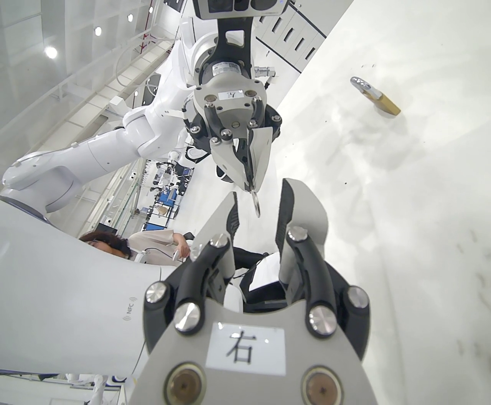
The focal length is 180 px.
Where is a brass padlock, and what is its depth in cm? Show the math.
Location: (377, 98)
Edges: (353, 76), (396, 115)
Apparent size = √((396 - 353)² + (115 - 76)²) = 58 px
Actual size ≈ 6.9 cm
Distance = focal length × actual size / apparent size = 180 × 6.9 / 58 = 21.4 cm
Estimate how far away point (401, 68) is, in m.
0.219
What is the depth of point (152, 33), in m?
4.862
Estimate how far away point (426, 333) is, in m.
0.125
